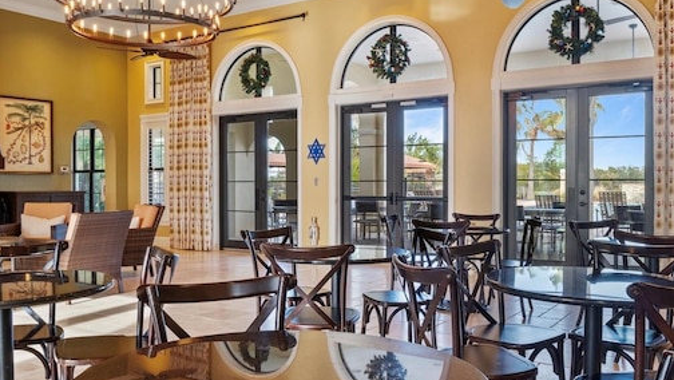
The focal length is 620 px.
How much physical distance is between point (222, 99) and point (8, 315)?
8.48 metres

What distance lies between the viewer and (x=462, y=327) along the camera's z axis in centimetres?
265

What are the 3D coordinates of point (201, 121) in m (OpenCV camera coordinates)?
(-2.40, -1.22, 10.95)

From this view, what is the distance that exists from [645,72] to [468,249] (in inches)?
198

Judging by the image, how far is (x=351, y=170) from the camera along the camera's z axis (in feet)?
31.3

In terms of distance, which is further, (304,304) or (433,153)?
(433,153)

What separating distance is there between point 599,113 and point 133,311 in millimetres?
5737

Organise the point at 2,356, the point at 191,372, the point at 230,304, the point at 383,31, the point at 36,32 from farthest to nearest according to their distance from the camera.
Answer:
1. the point at 36,32
2. the point at 383,31
3. the point at 230,304
4. the point at 2,356
5. the point at 191,372

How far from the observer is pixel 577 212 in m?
7.60

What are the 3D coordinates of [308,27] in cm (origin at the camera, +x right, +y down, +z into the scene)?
(-45, -256, 973)

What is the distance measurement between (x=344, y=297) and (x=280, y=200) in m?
7.07

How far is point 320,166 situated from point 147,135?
4.22 m

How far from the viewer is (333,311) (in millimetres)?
3656

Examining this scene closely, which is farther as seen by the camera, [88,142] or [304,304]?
[88,142]

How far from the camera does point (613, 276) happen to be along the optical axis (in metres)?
3.27

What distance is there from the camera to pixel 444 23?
841cm

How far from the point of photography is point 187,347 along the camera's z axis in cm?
189

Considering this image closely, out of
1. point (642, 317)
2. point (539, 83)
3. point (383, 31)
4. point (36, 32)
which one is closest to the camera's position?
point (642, 317)

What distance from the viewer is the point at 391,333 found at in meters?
5.03

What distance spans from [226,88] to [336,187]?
3014mm

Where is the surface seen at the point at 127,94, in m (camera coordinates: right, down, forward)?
(-4.15, -1.90, 12.31)

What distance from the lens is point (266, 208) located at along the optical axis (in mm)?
10626

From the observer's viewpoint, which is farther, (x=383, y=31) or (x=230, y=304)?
(x=383, y=31)
